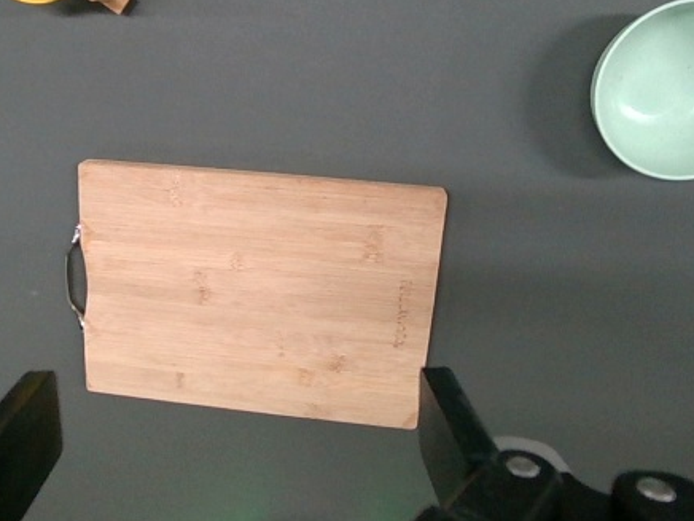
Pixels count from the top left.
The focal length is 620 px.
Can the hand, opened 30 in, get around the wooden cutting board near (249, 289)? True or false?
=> True
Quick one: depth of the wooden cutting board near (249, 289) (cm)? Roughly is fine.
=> The camera is 57 cm from the wooden cutting board near (249, 289).
